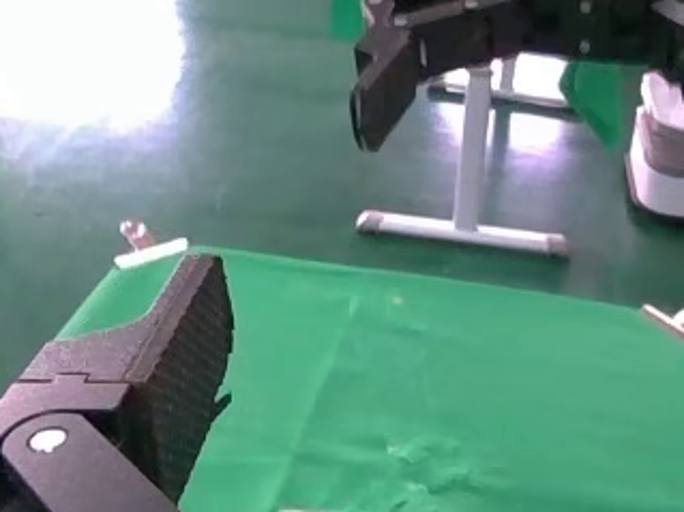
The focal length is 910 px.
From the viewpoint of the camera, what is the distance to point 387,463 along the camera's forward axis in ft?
2.061

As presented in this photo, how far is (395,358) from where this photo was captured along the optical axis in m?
0.692

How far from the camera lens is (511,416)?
648mm

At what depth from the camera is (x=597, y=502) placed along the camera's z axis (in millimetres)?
595

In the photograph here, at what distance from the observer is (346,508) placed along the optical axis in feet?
1.993

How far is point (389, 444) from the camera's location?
2.095ft

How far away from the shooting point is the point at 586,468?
0.614 m
